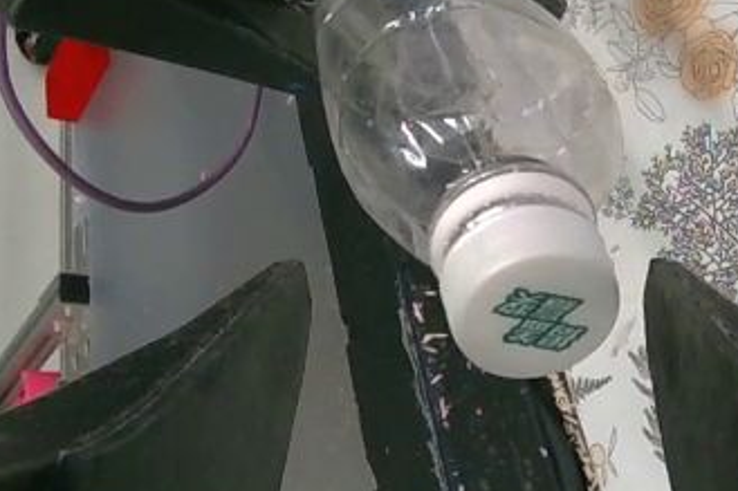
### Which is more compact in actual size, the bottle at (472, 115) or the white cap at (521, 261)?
The white cap

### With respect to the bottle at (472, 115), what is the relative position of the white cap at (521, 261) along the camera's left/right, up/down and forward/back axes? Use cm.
0.8 cm right / 2.5 cm down / 3.0 cm back

